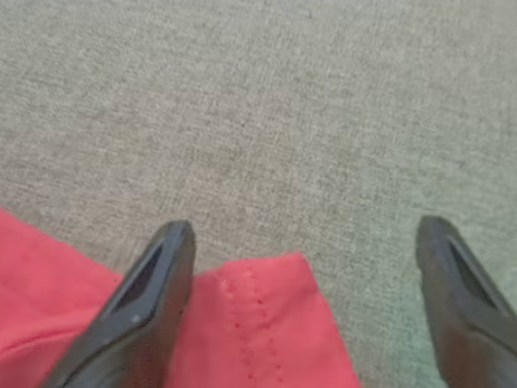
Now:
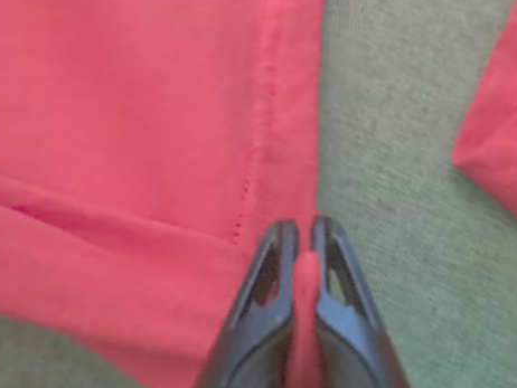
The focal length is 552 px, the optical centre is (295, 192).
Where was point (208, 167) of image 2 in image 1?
out of view
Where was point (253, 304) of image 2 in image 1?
on the gripper
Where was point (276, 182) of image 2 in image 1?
out of view
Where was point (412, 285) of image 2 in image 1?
out of view
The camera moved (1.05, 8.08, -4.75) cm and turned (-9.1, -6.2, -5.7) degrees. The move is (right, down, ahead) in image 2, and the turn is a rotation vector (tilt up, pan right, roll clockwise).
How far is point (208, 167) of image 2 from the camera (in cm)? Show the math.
In image 1: out of view, so can't triangulate
Depth by eye ~ 14.4 cm
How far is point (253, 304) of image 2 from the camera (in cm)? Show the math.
In image 1: it moves with the camera, so can't triangulate
Depth by eye ~ 8.5 cm
